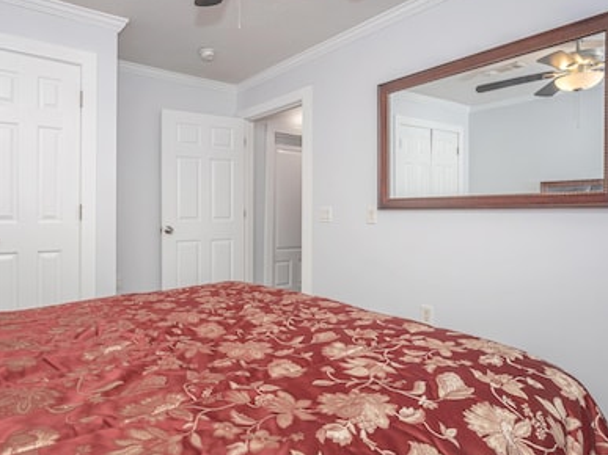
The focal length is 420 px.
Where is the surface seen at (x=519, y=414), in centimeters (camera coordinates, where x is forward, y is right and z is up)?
(92, 41, -38)

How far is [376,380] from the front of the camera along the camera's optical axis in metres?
0.95

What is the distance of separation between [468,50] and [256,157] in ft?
7.90

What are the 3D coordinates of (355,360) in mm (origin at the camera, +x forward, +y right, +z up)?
(1077, 117, -331)

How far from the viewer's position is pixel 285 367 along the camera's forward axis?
1.01m

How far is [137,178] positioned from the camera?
3660 millimetres

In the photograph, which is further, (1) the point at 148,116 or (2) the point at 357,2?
(1) the point at 148,116

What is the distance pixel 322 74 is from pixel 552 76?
63.6 inches

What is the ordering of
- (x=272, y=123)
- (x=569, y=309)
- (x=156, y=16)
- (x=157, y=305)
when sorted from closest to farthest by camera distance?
(x=157, y=305)
(x=569, y=309)
(x=156, y=16)
(x=272, y=123)

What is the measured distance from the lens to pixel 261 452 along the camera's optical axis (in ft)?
2.10

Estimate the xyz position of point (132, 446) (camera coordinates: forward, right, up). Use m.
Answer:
(0.62, -0.27, -0.35)

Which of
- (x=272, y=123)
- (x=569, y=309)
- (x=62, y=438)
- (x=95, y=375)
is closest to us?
(x=62, y=438)

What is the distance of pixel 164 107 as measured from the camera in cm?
385

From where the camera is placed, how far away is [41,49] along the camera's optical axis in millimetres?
2470

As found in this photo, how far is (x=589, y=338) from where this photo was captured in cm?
223

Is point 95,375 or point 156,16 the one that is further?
point 156,16

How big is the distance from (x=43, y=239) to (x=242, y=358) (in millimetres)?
2138

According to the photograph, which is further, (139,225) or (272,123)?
(272,123)

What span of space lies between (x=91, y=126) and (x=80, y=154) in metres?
0.21

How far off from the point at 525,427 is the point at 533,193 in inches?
68.4

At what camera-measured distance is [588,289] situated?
223 centimetres

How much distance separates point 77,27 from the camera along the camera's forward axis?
2.63m

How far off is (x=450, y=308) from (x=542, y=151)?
98 centimetres
